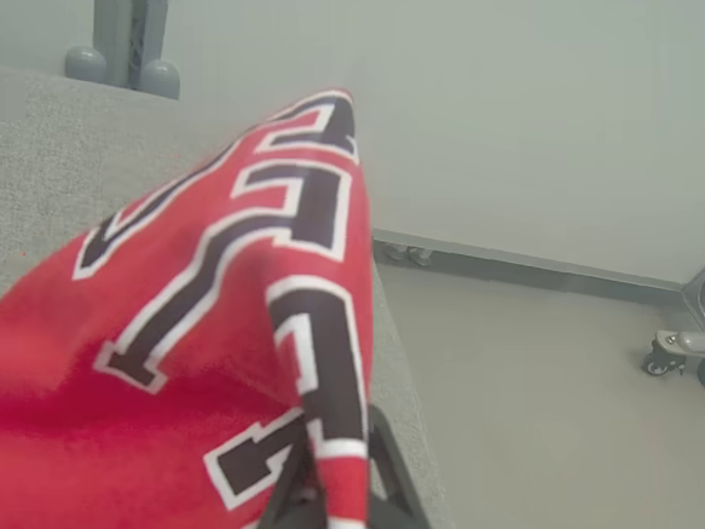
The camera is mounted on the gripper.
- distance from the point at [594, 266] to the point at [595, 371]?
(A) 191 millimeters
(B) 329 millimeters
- A
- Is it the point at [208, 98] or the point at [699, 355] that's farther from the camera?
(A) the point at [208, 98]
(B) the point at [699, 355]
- B
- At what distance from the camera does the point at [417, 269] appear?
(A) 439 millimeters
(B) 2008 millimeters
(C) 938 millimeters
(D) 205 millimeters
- C
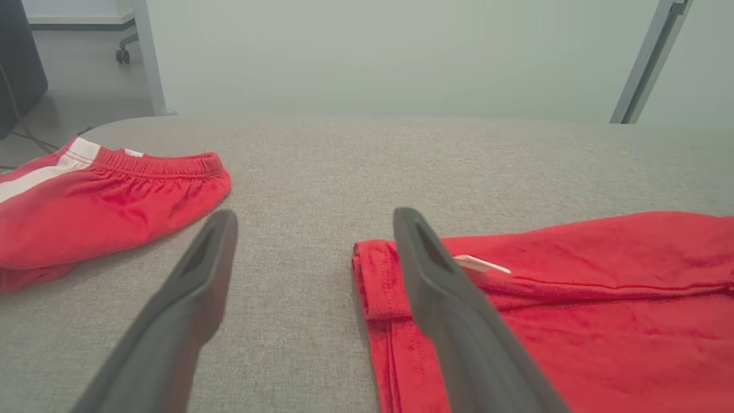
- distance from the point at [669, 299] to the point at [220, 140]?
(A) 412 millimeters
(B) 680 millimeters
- A
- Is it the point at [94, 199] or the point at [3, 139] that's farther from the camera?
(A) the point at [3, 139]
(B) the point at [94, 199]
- A
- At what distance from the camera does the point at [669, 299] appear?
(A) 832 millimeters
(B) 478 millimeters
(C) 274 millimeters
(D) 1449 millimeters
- C
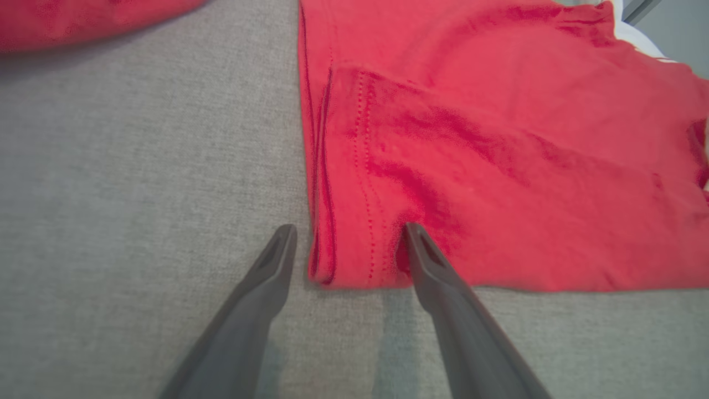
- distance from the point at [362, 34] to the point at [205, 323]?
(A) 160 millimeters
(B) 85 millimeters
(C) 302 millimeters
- A
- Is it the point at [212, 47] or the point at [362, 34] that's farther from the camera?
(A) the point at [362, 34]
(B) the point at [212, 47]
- A
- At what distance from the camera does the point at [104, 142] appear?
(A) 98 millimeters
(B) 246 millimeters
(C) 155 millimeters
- A
